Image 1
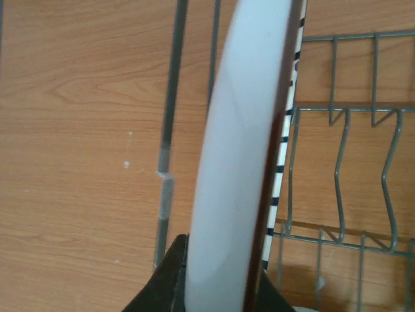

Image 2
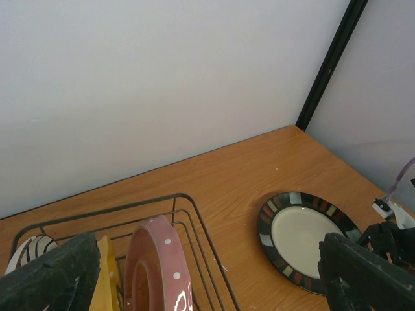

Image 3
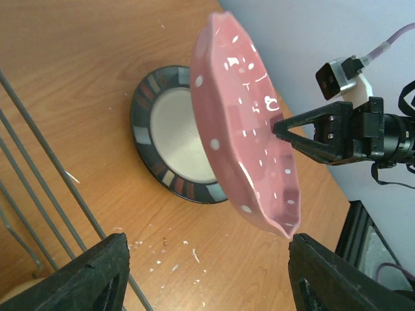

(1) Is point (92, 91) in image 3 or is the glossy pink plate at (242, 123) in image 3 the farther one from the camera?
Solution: Point (92, 91) in image 3, I'd say.
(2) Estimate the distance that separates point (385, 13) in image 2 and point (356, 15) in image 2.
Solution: 6.1 cm or so.
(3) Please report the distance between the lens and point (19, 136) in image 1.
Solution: Its depth is about 34.0 cm.
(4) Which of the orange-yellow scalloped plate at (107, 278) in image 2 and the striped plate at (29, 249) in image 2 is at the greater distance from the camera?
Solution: My answer is the striped plate.
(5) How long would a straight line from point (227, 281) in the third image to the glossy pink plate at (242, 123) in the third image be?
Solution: 24.1 cm
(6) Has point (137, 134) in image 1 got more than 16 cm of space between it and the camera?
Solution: Yep.
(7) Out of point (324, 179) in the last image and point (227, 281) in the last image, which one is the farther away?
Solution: It would be point (324, 179) in the last image.
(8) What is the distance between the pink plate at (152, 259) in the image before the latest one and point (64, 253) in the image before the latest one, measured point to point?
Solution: Roughly 23.2 cm.
